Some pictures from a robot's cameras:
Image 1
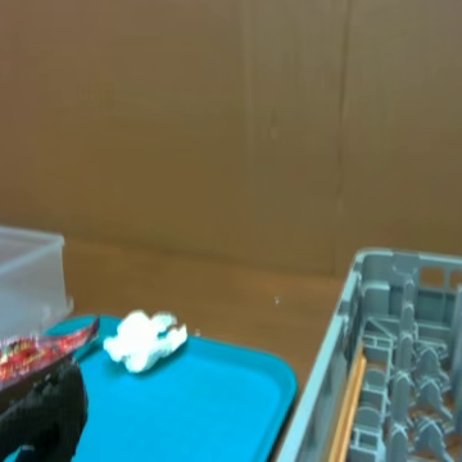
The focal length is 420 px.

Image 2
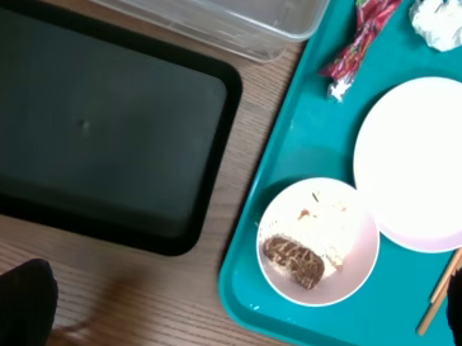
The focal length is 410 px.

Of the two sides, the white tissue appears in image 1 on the left.
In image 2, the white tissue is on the right.
